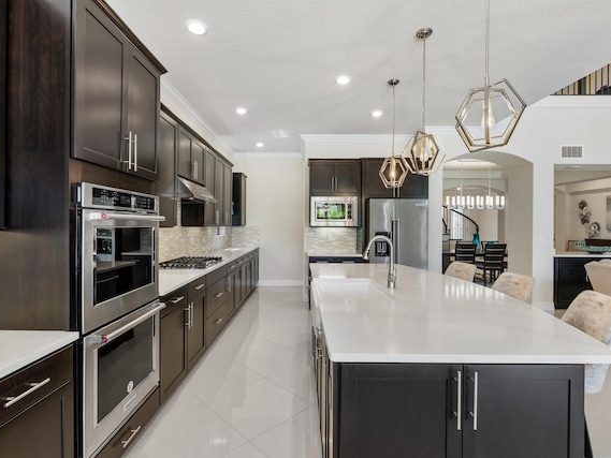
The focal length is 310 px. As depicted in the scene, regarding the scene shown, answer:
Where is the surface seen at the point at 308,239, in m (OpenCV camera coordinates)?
(0.05, 0.19, 5.61)

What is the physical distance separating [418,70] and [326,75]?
902 mm

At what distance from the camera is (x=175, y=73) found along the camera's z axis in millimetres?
3127

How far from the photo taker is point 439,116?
4470 millimetres

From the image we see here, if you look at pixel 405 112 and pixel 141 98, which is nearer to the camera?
pixel 141 98

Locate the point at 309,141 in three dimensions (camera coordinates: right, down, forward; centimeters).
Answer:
(7, -152, 537)

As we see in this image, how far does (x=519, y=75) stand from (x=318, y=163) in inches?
108

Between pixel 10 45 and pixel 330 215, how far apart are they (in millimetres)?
4154

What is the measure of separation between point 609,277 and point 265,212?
17.4 ft

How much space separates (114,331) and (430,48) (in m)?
3.13

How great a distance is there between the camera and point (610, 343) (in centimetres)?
144

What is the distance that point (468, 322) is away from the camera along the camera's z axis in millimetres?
1463

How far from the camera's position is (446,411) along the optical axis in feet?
3.75

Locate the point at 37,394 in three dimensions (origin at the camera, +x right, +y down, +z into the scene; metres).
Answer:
(-0.99, 0.61, 1.13)

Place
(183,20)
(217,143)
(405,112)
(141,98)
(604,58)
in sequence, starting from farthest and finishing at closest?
(217,143)
(405,112)
(604,58)
(183,20)
(141,98)

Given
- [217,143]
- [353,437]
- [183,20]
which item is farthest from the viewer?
[217,143]

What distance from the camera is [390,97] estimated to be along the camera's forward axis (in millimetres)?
3722

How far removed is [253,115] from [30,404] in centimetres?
393

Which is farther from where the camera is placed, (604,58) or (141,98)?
(604,58)

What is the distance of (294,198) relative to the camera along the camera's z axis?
659 cm

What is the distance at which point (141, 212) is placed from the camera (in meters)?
1.79

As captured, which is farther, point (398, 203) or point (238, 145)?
point (238, 145)

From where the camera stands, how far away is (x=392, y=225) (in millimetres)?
4702
